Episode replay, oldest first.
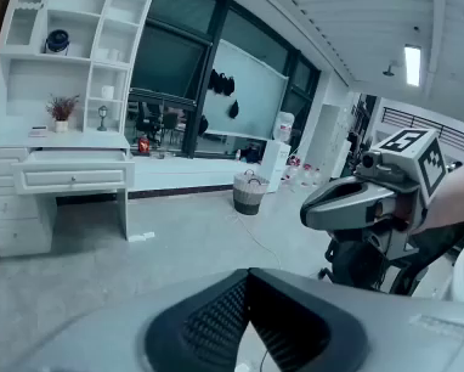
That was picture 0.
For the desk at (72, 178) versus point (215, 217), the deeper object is point (215, 217).
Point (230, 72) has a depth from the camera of 2.34 metres.
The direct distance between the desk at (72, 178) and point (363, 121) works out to 7.65 metres.
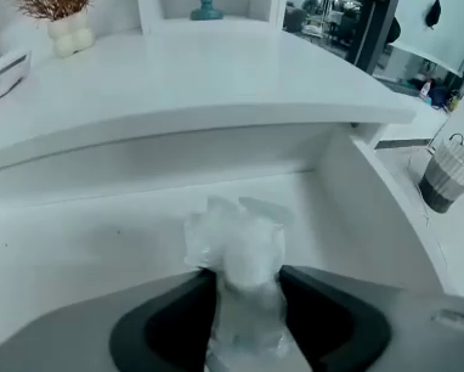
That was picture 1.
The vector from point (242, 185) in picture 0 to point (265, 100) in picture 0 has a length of 1.78 metres.
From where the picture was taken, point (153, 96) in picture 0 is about 1.84 metres away.
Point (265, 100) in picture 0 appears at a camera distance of 2.96 metres.
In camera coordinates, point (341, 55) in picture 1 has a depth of 1.03 metres.
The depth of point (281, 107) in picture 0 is 3.21 metres.
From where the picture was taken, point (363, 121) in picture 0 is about 5.50 metres away.
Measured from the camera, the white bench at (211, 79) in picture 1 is 0.13 metres away.
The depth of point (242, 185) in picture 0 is 2.10 metres.
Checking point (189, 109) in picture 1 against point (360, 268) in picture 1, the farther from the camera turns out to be point (360, 268) in picture 1.
